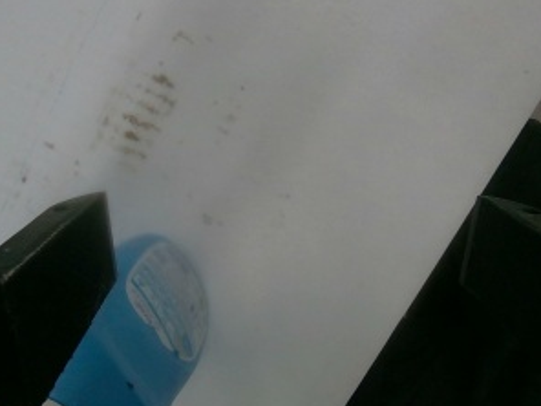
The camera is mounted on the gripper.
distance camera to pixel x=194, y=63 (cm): 27.6
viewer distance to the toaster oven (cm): no toaster oven visible
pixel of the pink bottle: no pink bottle in view
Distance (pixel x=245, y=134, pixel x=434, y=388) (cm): 32.8
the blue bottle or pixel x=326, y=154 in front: blue bottle
